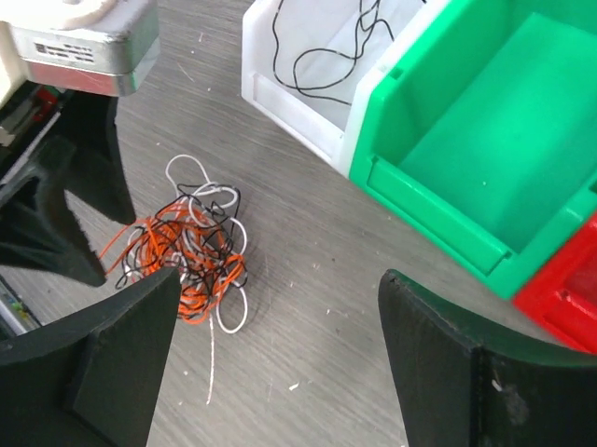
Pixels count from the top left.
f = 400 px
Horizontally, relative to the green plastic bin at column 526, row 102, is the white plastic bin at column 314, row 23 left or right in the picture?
left
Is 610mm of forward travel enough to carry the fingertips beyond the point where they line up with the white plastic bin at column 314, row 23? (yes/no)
yes
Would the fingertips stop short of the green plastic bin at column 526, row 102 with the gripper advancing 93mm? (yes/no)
yes
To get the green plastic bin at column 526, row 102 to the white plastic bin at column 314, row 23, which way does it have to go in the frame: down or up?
up
